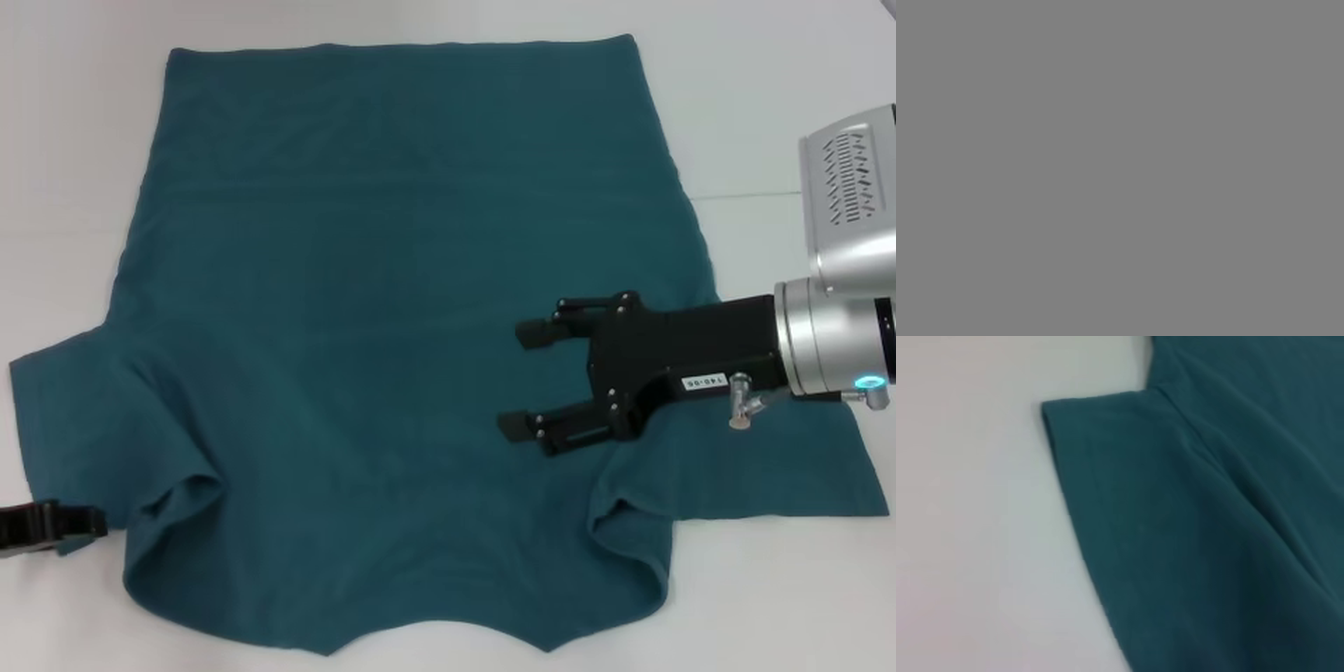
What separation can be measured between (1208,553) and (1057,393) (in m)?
0.127

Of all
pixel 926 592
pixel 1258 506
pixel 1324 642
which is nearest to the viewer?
pixel 926 592

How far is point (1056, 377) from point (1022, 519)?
3.96 inches

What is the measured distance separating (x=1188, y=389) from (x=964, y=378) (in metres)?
0.146

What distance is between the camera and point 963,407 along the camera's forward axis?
222mm

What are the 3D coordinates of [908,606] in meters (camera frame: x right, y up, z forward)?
(-0.080, -0.039, 0.168)

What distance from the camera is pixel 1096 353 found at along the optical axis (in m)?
0.283

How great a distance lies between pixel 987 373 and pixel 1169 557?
0.467 feet

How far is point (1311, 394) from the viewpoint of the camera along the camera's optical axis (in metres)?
0.354

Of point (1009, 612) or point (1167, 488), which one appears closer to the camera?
point (1009, 612)

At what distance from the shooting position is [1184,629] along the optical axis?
206mm

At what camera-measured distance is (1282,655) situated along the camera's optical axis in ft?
0.694

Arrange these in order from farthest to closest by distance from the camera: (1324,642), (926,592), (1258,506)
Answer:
(1258,506) → (1324,642) → (926,592)

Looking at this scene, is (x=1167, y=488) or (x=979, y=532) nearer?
(x=979, y=532)

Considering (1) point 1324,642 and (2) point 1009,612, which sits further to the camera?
(1) point 1324,642

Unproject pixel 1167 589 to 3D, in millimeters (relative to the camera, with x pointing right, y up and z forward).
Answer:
(26, -42, 213)

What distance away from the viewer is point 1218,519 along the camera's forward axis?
24.3 centimetres

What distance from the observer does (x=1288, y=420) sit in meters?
0.324

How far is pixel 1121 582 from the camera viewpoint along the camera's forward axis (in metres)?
0.207

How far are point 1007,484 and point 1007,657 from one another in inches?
3.19

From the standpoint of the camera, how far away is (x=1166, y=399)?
281mm

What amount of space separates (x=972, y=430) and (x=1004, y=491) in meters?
0.038

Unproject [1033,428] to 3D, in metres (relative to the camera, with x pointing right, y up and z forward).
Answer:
(-0.045, 0.043, 0.233)
